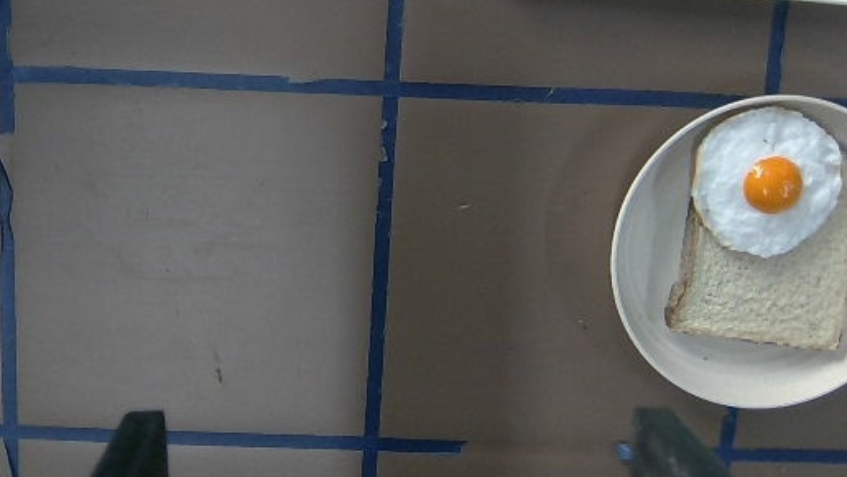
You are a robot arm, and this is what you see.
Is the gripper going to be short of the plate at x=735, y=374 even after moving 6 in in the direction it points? yes
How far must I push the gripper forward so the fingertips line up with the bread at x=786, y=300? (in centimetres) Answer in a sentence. Only counting the approach direction, the bread at x=786, y=300 is forward of the fingertip plane by 31.9 cm.
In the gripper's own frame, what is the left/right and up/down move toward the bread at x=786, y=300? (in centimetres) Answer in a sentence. The sideways and vertical offset from the gripper's axis to the bread at x=786, y=300 is 27.3 cm right and 7.0 cm down.
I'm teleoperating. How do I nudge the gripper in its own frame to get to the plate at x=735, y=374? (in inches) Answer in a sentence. Measured from the fingertips in the end effector's frame, the plate at x=735, y=374 lies 9.8 in right, 4.8 in down and 12.9 in forward.
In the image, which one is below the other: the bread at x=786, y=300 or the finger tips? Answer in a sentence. In the image, the finger tips are below the bread at x=786, y=300.
